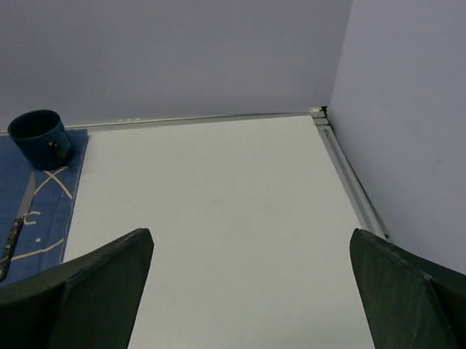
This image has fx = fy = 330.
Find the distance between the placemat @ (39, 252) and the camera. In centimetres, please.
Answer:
51.1
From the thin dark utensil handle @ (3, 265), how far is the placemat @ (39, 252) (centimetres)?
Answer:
4.8
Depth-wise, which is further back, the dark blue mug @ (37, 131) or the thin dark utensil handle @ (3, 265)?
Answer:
dark blue mug
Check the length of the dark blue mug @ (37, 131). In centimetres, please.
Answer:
11.6
